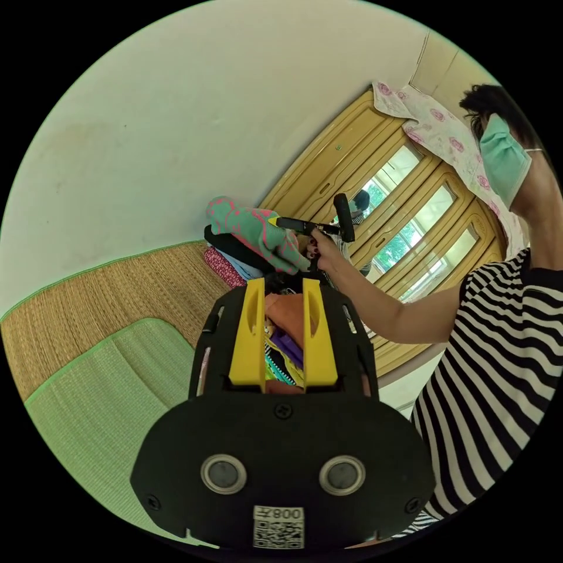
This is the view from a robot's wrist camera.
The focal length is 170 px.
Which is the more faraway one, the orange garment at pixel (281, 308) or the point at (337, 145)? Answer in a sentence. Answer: Of the orange garment at pixel (281, 308) and the point at (337, 145), the one with the larger depth is the point at (337, 145).
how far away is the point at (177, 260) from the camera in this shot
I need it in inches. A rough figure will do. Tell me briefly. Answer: The point at (177, 260) lies at roughly 28in from the camera.
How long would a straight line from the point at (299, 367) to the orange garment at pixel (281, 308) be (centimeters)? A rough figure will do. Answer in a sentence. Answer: The vector from the point at (299, 367) to the orange garment at pixel (281, 308) has a length of 19cm.
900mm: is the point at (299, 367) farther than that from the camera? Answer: No
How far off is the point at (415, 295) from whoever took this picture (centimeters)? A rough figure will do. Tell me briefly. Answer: The camera is separated from the point at (415, 295) by 105cm.
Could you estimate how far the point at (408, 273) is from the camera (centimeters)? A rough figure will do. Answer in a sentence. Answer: Along the camera's viewing axis, the point at (408, 273) is 100cm out.
